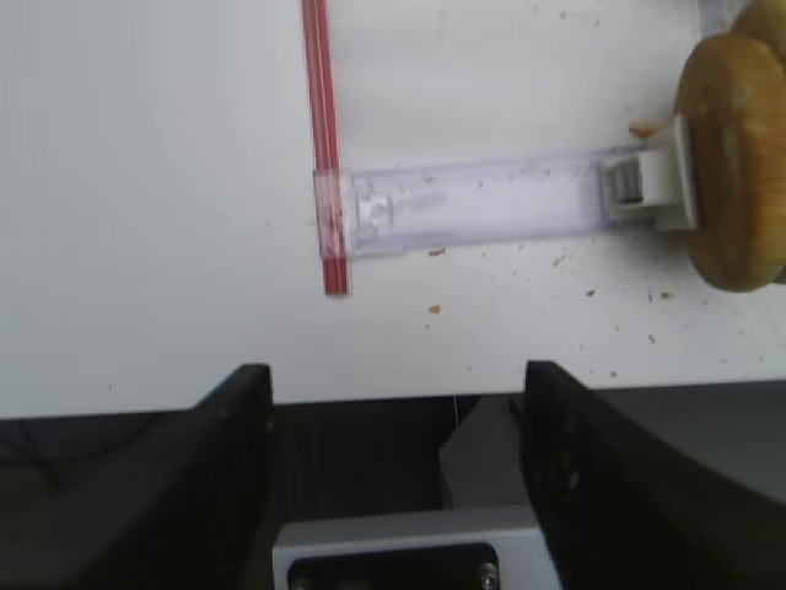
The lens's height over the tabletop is 10.3 inches.
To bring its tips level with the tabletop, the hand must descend 5.6 inches.
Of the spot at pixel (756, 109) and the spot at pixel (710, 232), the spot at pixel (756, 109) is higher.
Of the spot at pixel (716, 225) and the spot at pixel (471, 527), the spot at pixel (471, 527) is lower.
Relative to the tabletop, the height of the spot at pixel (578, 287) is 0.0 inches.
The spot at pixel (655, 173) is 1.8 inches above the tabletop.
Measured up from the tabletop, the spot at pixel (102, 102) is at 0.0 inches.
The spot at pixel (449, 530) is 0.9 inches above the tabletop.
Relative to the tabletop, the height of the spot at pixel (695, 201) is 2.1 inches.
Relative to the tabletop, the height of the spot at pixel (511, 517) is 0.7 inches.
